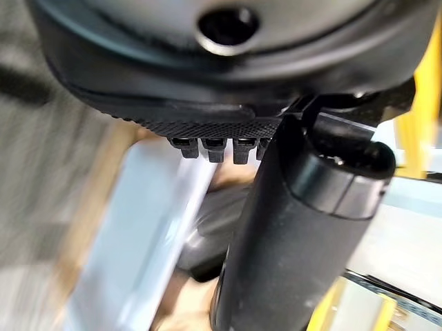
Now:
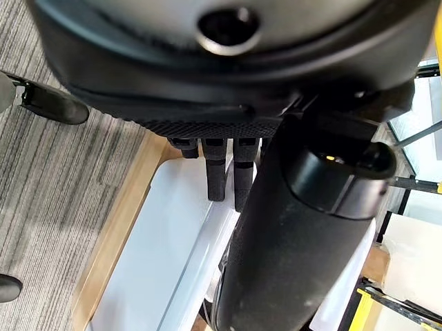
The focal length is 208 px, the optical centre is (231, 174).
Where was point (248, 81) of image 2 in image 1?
on the gripper
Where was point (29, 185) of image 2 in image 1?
out of view
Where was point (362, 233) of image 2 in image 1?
on the gripper
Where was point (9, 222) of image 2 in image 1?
out of view
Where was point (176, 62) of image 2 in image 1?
on the gripper
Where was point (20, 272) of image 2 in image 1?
out of view
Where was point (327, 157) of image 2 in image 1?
on the gripper
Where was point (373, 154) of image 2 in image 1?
on the gripper
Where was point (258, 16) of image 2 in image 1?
on the gripper
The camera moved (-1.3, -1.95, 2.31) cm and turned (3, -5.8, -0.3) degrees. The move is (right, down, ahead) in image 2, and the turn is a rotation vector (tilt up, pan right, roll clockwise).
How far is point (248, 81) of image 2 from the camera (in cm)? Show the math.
In image 1: it moves with the camera, so can't triangulate
Depth: about 5.1 cm
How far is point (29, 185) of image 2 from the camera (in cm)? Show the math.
In image 1: out of view, so can't triangulate
Depth: about 48.6 cm
